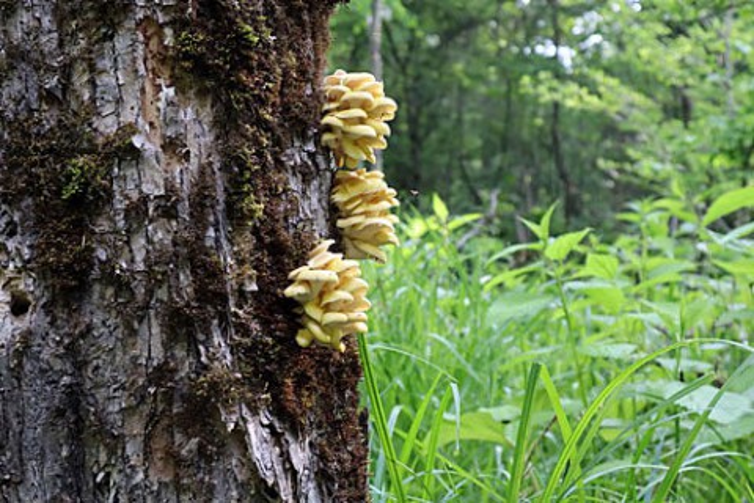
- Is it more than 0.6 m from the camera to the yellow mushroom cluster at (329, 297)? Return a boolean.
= True
